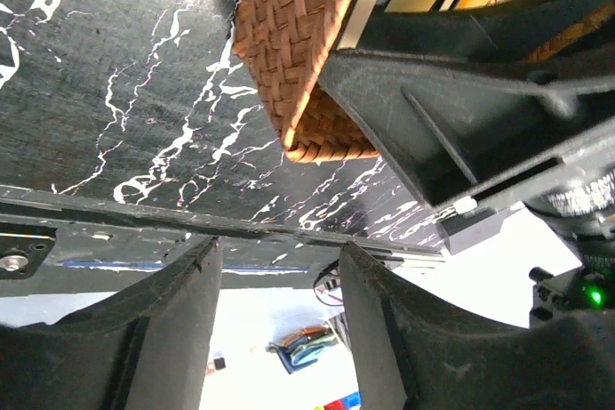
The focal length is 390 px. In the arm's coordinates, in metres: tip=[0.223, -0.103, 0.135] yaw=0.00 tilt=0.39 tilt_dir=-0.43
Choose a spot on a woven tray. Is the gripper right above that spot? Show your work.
Woven tray: pixel (290, 13)
Where the gripper would land: (201, 51)
Gap right in the image ≈ 0.033 m
Gap up in the image ≈ 0.043 m
Image right, in the arm's axes = (cos(yaw), sin(yaw)) = (cos(0.00), sin(0.00)) = (1.000, 0.000)
Image up, in the arm's axes = (-sin(yaw), cos(yaw)) = (0.000, 1.000)
Move = gap right · image right + gap up · image up = 0.033 · (1.000, 0.000) + 0.043 · (0.000, 1.000) = (0.033, 0.043) m
Goal = tip + move = (0.223, -0.103) + (0.033, 0.043) = (0.256, -0.060) m
Distance to move = √(0.033² + 0.043²) = 0.054 m
Lined up (within 0.02 m)? 0.054 ≥ 0.02, so no
